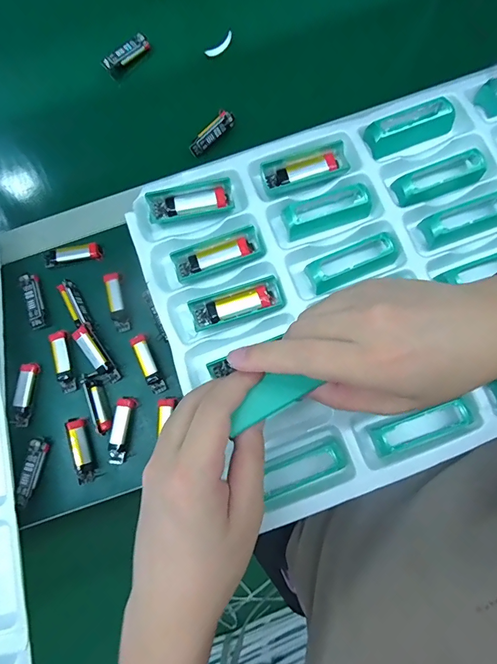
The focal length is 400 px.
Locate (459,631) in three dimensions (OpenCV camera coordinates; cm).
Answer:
(11.1, 15.7, 20.9)

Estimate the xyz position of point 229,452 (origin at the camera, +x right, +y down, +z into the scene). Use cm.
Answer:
(-1.2, 7.4, 24.5)

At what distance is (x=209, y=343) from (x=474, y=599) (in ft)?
0.810

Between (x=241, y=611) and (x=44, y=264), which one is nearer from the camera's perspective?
(x=44, y=264)

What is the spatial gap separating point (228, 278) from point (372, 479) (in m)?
0.205

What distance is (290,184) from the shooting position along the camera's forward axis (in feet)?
1.205

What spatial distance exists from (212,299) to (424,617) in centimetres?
26.1

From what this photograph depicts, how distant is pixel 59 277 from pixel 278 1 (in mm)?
779

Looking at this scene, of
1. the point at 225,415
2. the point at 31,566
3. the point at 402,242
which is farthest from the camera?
the point at 31,566

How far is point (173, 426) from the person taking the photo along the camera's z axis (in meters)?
0.237

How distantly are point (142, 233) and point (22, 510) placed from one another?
12.37 inches

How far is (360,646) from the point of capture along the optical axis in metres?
0.238

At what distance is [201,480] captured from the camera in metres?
0.209

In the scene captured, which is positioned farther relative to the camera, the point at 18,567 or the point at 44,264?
the point at 44,264

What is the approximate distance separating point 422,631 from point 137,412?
321 mm

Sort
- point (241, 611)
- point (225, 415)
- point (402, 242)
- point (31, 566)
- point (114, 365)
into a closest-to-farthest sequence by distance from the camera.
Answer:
1. point (225, 415)
2. point (402, 242)
3. point (114, 365)
4. point (241, 611)
5. point (31, 566)

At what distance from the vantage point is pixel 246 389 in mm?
238

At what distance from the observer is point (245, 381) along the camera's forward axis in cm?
23.9

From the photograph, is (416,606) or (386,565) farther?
(386,565)

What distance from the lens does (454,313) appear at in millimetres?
225

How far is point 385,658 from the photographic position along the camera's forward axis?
8.65 inches

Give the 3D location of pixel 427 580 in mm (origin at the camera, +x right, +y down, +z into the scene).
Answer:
(111, 154, 247)

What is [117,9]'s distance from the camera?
664 mm
